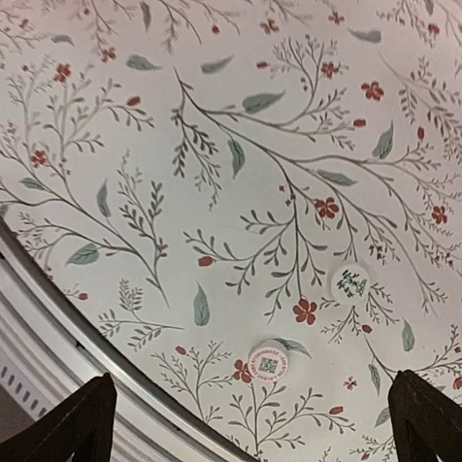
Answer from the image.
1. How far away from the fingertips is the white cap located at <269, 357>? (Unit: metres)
0.136
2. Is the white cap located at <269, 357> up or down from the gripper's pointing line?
down
